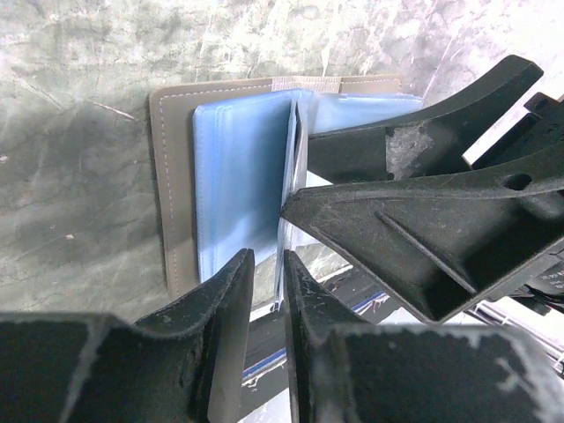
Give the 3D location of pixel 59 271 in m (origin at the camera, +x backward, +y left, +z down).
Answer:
(-0.135, 0.087, 0.023)

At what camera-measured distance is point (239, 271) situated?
11.9cm

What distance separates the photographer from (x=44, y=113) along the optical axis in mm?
109

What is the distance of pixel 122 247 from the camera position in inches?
5.83

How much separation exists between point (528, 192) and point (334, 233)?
0.221 feet

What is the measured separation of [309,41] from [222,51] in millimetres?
49

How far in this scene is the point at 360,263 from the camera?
14.2 centimetres

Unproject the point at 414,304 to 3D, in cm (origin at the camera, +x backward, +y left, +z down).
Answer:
(-14.4, -5.6, 3.8)

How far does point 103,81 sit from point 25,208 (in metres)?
0.051

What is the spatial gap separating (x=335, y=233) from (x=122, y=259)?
0.093 metres

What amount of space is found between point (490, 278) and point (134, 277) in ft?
0.495

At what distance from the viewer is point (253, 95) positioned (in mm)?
158

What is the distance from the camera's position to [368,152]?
0.182m

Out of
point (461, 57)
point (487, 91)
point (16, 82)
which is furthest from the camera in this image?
point (461, 57)

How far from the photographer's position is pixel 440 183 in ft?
0.407

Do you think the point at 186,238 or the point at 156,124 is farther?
the point at 186,238

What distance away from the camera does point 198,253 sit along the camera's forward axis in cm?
17.5

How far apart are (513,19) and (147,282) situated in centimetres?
36.4

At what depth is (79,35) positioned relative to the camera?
0.106 metres

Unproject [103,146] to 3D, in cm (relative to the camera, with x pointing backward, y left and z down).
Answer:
(-12.5, 6.5, -2.4)

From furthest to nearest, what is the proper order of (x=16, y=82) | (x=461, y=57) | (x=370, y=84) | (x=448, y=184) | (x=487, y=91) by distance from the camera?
(x=461, y=57) → (x=370, y=84) → (x=487, y=91) → (x=448, y=184) → (x=16, y=82)

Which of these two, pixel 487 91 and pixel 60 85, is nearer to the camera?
pixel 60 85

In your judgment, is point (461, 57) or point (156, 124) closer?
point (156, 124)
